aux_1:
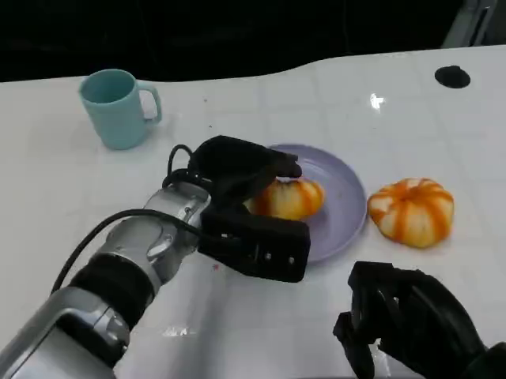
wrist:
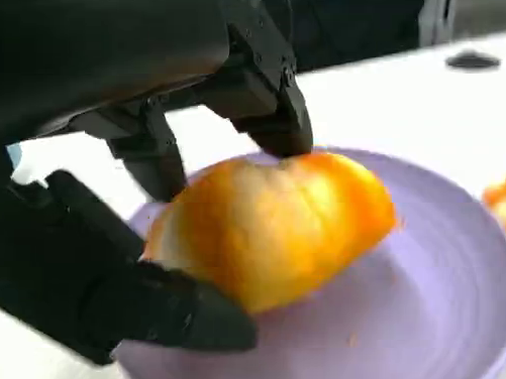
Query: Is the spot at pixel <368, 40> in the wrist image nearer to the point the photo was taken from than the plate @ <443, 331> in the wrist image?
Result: No
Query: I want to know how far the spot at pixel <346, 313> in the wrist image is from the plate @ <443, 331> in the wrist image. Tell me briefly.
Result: Somewhere around 42 mm.
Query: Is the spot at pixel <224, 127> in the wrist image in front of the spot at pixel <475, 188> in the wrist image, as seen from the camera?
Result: No
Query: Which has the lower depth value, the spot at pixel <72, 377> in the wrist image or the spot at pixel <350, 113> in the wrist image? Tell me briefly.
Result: I'd say the spot at pixel <72, 377> in the wrist image.
